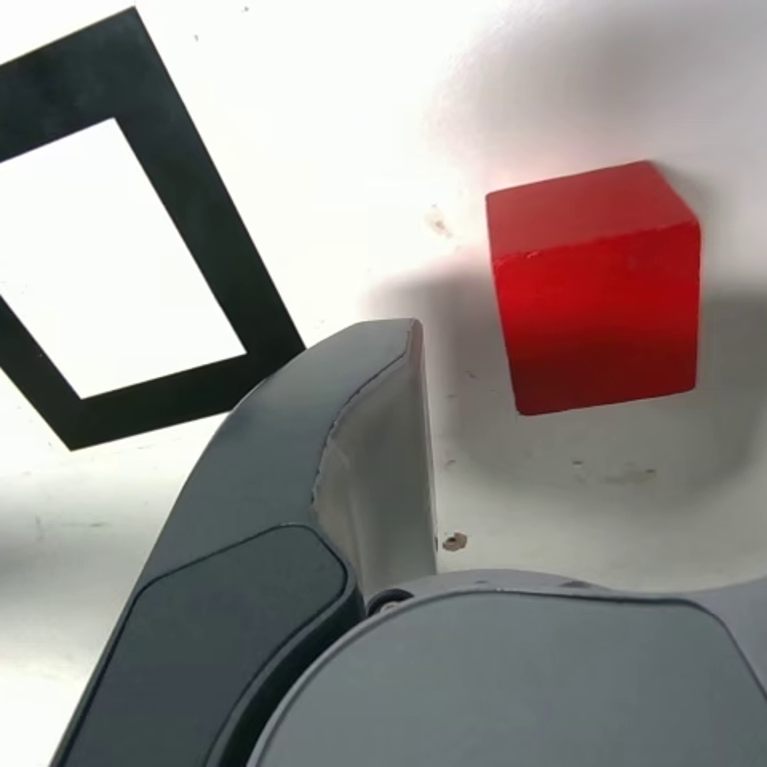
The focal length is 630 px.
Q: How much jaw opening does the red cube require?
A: 3.9 centimetres
